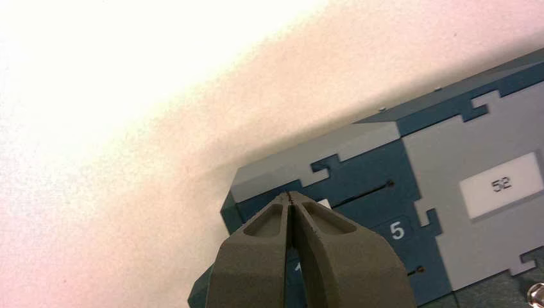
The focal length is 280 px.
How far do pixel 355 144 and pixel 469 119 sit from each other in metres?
0.069

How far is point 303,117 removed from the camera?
239mm

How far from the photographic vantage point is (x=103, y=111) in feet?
0.748

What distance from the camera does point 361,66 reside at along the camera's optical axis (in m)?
0.238

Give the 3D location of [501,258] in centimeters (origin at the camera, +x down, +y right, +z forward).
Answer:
(6.2, 13.8, 16.5)

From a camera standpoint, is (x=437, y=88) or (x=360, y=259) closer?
(x=360, y=259)

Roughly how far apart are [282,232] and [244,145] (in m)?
0.152

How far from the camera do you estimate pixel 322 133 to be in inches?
9.47

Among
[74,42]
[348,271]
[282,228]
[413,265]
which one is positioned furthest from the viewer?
[74,42]

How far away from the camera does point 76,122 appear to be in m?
0.227

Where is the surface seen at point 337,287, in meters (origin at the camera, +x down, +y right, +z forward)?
(0.033, 0.017, 0.070)

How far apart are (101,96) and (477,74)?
318 millimetres

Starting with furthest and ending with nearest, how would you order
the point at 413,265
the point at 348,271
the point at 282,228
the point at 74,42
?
the point at 74,42 > the point at 413,265 > the point at 282,228 > the point at 348,271

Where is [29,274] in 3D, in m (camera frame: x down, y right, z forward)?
(0.101, -0.206, 0.235)

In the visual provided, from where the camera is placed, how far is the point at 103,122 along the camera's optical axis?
229 millimetres

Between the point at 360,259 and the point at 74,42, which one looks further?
the point at 74,42

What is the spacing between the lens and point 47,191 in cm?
23.0

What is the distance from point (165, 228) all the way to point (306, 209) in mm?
169

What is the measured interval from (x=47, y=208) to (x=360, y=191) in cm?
25.1

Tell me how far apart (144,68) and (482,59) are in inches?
11.55

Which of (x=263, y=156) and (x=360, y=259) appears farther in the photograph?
(x=263, y=156)

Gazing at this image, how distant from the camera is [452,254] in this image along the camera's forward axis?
0.535 ft

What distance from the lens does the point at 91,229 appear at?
0.235m
